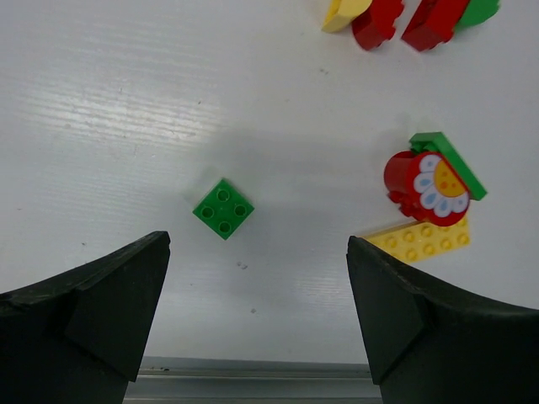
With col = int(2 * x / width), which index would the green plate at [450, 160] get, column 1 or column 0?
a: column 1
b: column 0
a: column 1
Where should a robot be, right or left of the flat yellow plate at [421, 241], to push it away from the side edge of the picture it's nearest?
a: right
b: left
a: right
